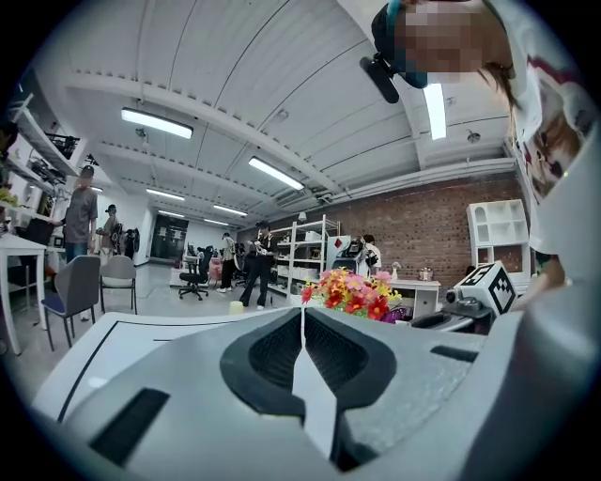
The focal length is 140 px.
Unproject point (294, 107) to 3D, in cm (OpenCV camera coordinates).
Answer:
(-10.5, -176.8, 151.0)

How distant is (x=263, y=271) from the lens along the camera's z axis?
2611 millimetres

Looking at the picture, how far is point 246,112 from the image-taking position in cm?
155.6

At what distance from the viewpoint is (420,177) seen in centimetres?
202.4

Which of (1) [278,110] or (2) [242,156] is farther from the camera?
(2) [242,156]

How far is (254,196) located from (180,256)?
398.2cm

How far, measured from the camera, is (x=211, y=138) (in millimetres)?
1987

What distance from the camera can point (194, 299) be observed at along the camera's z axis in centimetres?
232.2

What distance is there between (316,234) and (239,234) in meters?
4.012

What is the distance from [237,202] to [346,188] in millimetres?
3950

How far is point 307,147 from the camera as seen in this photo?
2293mm

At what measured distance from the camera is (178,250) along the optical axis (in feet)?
15.035

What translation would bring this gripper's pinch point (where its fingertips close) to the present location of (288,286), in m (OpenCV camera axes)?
(-0.357, 1.185, 3.450)

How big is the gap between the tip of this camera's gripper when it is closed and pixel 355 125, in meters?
2.466

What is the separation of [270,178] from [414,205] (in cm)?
329.2

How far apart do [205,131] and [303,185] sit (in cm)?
214.0

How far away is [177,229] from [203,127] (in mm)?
4642

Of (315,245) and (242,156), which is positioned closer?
(242,156)

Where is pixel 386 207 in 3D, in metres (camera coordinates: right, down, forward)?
(1.789, -0.666, 2.726)

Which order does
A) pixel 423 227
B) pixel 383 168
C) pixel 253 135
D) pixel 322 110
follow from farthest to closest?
pixel 383 168 → pixel 423 227 → pixel 253 135 → pixel 322 110

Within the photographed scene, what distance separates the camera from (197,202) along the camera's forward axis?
458.8 centimetres

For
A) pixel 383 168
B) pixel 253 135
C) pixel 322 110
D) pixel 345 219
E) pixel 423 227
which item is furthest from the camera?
pixel 345 219

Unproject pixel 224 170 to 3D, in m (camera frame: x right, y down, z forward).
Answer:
(-1.877, -1.653, 3.009)

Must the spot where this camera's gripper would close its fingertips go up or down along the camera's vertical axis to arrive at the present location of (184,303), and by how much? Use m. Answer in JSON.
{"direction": "down", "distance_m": 1.127}

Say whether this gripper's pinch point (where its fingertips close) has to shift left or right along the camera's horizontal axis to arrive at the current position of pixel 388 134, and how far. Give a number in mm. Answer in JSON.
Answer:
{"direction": "right", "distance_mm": 1333}

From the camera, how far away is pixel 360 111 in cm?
144.7
